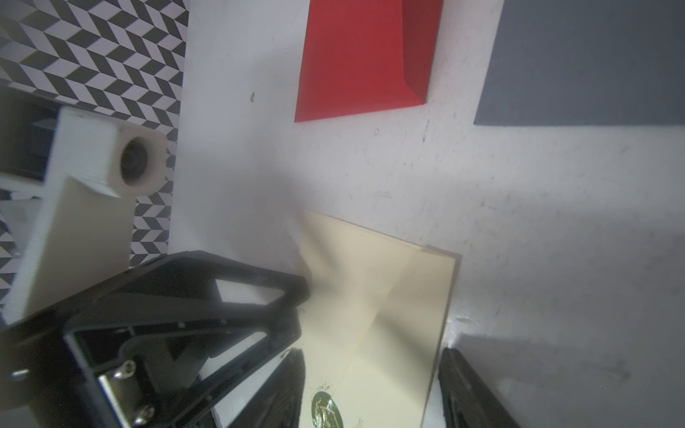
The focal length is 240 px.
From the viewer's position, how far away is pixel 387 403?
119 mm

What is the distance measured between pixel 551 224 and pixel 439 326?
5.5cm

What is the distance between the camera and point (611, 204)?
0.224ft

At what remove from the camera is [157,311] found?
10.2 centimetres

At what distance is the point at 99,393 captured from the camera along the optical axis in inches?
3.77

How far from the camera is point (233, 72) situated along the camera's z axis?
0.270 m

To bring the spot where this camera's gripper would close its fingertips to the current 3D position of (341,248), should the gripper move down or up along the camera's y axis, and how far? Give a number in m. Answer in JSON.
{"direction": "up", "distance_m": 0.037}

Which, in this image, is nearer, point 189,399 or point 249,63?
point 189,399

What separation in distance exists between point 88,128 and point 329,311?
13.9cm

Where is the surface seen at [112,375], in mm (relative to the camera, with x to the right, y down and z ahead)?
(-102, 58, 97)

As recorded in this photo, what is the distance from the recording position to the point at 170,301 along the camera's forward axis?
0.108 m

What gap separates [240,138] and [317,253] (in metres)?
0.167

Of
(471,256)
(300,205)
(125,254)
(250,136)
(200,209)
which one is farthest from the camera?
(200,209)

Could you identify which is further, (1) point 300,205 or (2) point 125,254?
(1) point 300,205

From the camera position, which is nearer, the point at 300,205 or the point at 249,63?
the point at 300,205

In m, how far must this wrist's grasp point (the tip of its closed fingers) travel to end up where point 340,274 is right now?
0.053

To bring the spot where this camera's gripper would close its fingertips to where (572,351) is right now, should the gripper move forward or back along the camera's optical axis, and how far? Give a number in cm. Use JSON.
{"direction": "back", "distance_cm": 2.1}

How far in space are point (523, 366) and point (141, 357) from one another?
15.5 cm

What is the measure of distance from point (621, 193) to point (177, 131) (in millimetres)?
629

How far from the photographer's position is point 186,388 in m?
0.117

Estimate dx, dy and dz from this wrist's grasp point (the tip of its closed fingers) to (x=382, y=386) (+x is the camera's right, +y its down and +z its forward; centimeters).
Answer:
(1.1, 2.6, 2.6)

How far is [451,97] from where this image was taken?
99 millimetres

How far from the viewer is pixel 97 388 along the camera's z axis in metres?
0.095

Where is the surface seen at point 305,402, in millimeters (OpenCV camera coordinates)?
(-38, 115, 163)

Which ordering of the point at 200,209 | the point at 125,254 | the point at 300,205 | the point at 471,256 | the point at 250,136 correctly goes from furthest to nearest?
the point at 200,209
the point at 250,136
the point at 300,205
the point at 125,254
the point at 471,256

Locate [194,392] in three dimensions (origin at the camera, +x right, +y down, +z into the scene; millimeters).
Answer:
(-80, 76, 115)

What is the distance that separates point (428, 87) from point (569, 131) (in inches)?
2.19
